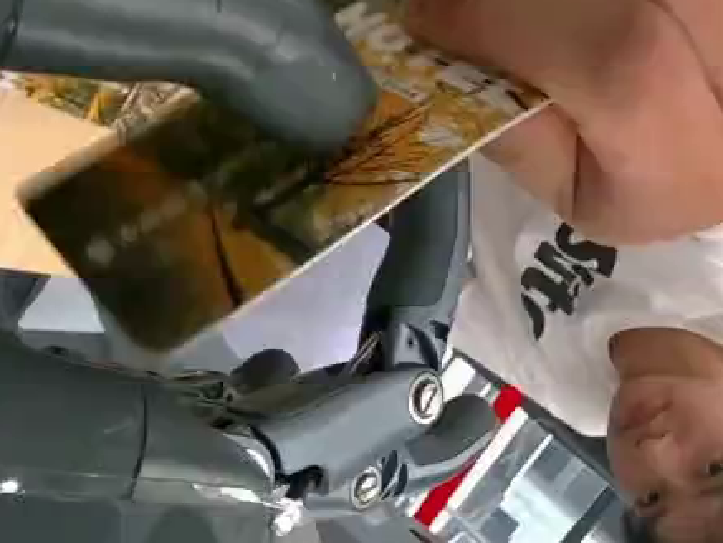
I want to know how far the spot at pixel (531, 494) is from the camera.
Approx. 146.8 in.
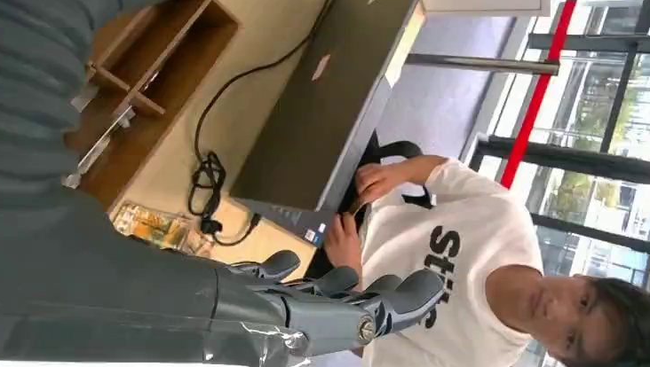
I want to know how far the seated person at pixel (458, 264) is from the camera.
Approx. 35.8 in.
